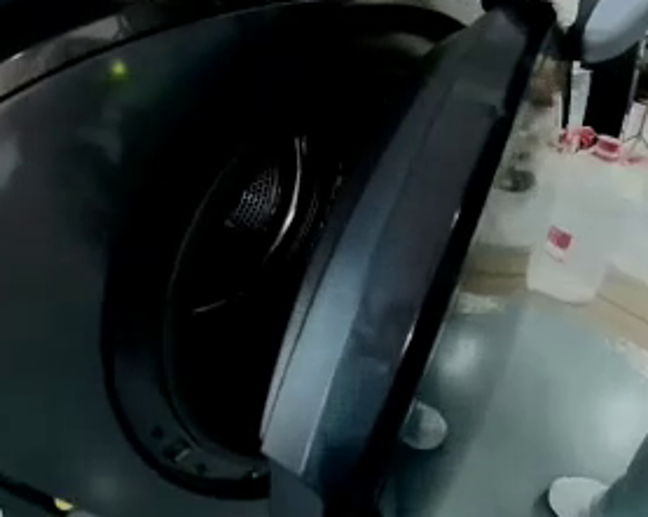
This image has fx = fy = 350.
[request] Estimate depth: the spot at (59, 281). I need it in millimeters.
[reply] 153 millimeters
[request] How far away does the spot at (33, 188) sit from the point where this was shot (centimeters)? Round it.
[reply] 14 centimeters
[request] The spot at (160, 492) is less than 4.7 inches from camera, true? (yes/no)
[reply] no
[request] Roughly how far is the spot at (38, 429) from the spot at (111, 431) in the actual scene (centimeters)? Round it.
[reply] 5 centimeters
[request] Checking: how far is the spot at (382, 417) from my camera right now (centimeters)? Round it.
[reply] 9 centimeters
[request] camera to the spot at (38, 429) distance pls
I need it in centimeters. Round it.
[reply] 16 centimeters
